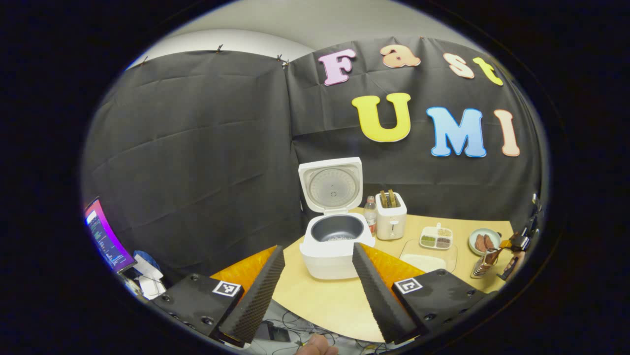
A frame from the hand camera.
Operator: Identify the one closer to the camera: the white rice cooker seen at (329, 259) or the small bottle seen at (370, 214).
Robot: white rice cooker
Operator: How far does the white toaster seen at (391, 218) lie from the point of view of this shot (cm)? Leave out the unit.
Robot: 60.3
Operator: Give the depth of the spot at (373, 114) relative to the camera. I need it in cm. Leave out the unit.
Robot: 81.1
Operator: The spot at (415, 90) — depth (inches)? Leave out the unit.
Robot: 24.0
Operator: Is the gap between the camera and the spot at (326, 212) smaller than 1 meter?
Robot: Yes
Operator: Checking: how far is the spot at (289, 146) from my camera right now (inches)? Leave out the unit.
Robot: 46.6
